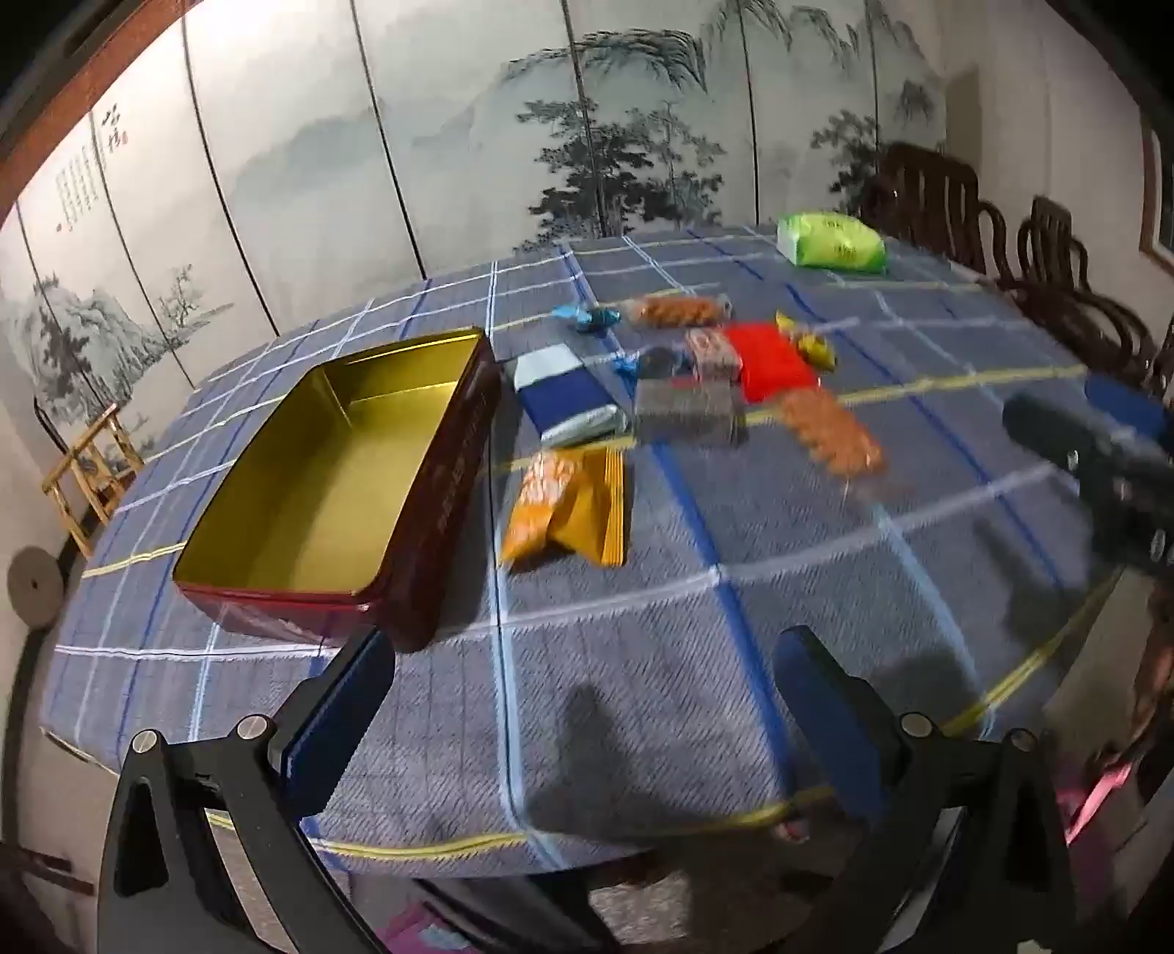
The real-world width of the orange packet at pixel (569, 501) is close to 55 millimetres.
